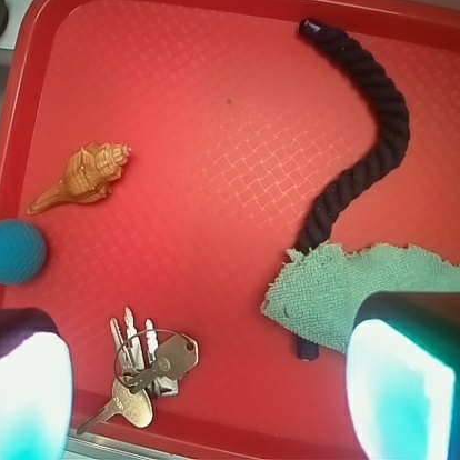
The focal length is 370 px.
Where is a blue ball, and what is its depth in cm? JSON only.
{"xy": [12, 246], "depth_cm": 22.4}
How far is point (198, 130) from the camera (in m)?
0.246
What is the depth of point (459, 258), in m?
0.231
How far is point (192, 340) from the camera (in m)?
0.237
